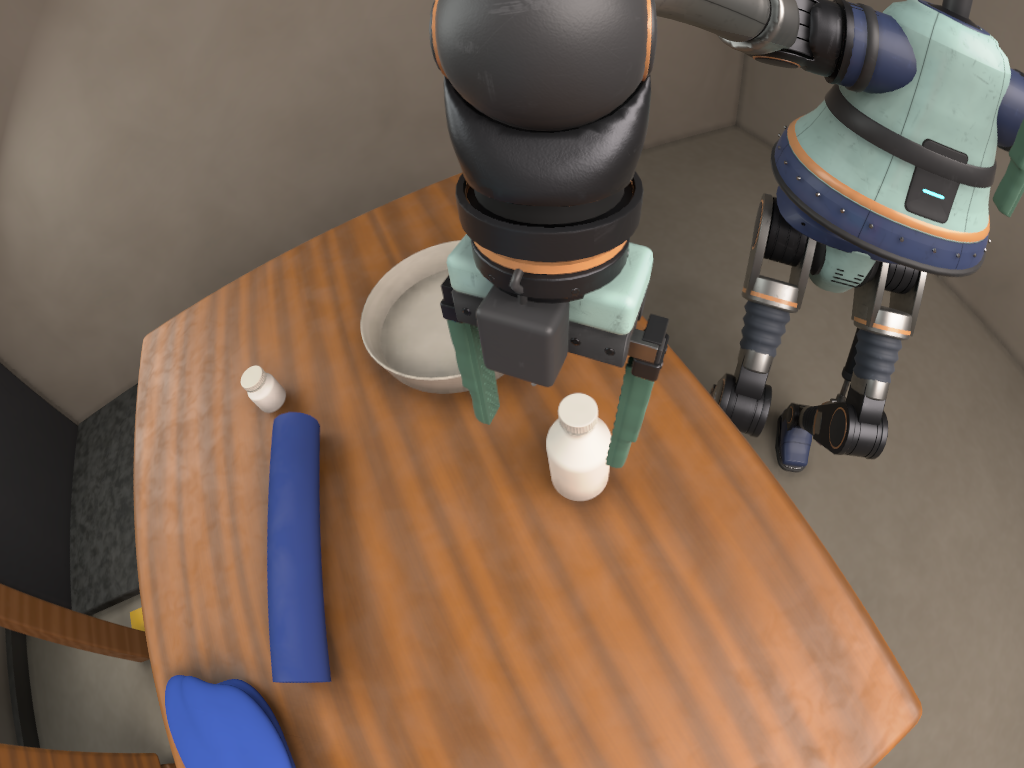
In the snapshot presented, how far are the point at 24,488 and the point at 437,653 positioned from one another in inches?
80.62

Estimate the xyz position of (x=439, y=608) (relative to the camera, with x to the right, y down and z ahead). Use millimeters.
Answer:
(-72, 222, 433)

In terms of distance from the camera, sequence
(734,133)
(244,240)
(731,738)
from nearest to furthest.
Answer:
(731,738)
(244,240)
(734,133)

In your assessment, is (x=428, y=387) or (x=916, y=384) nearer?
(x=428, y=387)

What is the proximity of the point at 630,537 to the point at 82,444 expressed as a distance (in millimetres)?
2433

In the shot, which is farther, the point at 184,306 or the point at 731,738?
the point at 184,306

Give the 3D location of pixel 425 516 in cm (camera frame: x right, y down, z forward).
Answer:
(-9.2, 14.1, 49.0)

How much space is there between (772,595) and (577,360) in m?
0.348

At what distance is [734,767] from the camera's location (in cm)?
30.4

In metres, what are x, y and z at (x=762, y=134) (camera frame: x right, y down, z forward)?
(1.385, -1.380, 2.139)

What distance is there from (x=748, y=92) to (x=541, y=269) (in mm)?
2763

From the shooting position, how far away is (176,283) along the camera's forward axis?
5.219ft

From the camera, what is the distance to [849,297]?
4.970 ft

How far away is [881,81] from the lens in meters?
0.356

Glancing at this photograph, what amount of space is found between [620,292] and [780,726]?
437 millimetres

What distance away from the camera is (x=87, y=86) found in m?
0.878

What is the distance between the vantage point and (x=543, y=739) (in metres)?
0.350

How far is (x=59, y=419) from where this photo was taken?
5.049ft

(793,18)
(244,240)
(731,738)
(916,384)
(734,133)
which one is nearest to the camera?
(731,738)

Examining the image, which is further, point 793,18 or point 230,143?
point 230,143

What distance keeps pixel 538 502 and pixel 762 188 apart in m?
2.130

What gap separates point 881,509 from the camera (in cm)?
108.5

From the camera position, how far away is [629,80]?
0.113 meters
